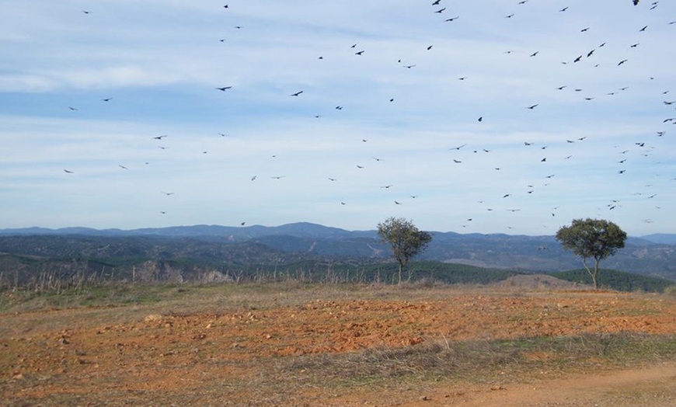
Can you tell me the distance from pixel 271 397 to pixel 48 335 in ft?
30.4

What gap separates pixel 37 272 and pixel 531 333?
59.7m

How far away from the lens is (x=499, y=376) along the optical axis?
11031 millimetres

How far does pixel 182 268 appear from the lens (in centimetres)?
7825

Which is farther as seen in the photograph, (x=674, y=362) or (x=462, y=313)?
(x=462, y=313)

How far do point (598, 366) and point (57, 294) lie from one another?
24.6 m

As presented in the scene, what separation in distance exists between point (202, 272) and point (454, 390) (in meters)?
66.2

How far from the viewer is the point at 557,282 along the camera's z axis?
46.8 m

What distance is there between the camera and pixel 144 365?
12852mm

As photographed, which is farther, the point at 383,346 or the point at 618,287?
the point at 618,287

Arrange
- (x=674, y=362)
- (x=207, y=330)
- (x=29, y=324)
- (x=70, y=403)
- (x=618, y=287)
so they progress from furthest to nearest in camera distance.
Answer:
1. (x=618, y=287)
2. (x=29, y=324)
3. (x=207, y=330)
4. (x=674, y=362)
5. (x=70, y=403)

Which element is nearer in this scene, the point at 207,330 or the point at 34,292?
the point at 207,330

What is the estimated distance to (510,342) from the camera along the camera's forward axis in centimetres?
1393

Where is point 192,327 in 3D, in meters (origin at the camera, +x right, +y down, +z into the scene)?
(-3.90, 3.32, 16.97)

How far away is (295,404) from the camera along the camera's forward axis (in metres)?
9.50

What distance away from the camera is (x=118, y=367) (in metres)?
12.8

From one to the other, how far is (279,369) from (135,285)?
23.4m

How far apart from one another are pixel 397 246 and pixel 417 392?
29556mm

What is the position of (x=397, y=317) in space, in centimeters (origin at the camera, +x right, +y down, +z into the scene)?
(171, 328, 1827)

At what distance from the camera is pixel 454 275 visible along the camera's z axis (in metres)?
68.9

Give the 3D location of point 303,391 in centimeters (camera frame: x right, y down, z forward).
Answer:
(-56, 305, 1029)

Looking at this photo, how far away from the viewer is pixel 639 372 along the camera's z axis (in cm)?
1133

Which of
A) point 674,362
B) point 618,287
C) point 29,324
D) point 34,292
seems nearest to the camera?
point 674,362
